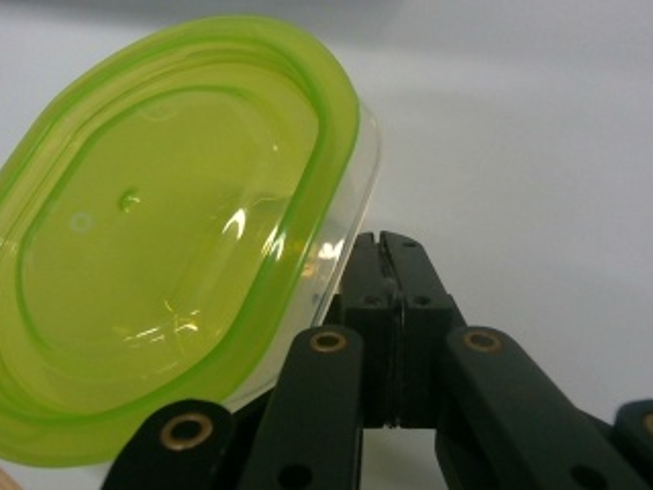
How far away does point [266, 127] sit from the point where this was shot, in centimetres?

approximately 17.4 centimetres

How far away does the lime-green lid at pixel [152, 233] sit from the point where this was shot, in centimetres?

approximately 17.5 centimetres

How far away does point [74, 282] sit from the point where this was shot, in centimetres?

approximately 17.8 centimetres

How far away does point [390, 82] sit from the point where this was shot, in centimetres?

approximately 17.6 centimetres

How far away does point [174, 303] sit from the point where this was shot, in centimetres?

approximately 16.0 centimetres

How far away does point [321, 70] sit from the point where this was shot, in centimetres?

approximately 17.1 centimetres

